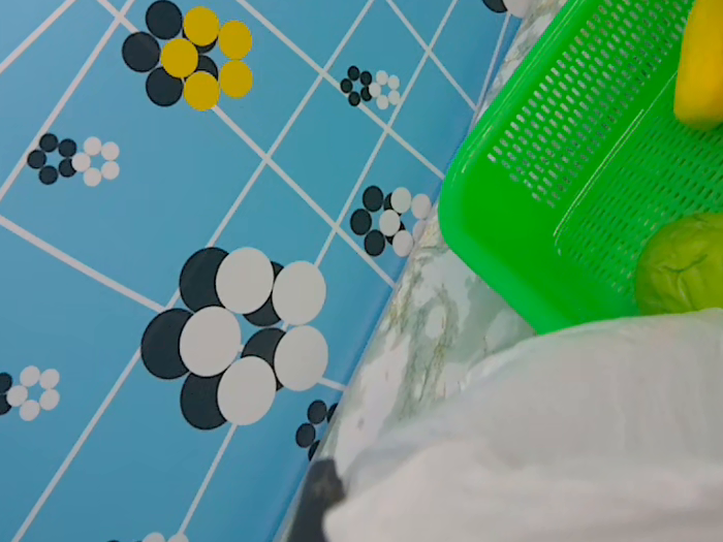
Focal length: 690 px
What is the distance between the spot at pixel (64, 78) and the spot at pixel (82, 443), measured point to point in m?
0.274

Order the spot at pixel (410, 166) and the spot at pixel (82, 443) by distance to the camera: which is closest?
spot at pixel (82, 443)

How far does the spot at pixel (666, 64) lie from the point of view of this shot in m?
0.537

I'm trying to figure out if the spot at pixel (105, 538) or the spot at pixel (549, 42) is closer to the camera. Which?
spot at pixel (549, 42)

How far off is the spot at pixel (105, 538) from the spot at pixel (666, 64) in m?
0.572

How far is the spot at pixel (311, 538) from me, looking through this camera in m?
0.087

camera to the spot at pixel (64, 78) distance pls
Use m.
0.538

